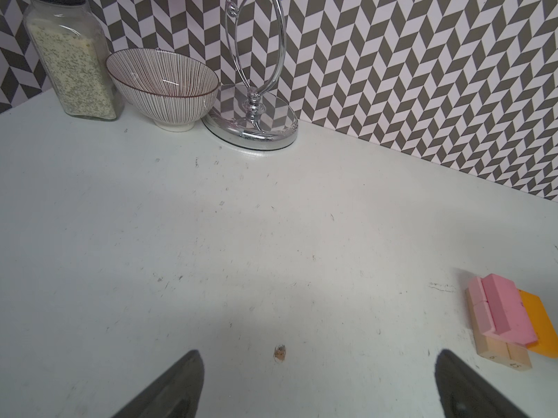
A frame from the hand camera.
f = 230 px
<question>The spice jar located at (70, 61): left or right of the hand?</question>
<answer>Left.</answer>
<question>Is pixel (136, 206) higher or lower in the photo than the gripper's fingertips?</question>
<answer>Higher.</answer>
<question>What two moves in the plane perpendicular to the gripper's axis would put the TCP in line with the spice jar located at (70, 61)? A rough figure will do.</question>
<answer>Left by 24 centimetres / up by 12 centimetres.</answer>
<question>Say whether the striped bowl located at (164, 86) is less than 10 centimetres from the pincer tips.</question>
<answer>No.</answer>
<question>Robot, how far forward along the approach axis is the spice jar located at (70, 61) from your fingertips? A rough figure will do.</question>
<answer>~22 centimetres.</answer>
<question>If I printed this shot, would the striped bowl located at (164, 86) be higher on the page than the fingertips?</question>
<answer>Yes.</answer>
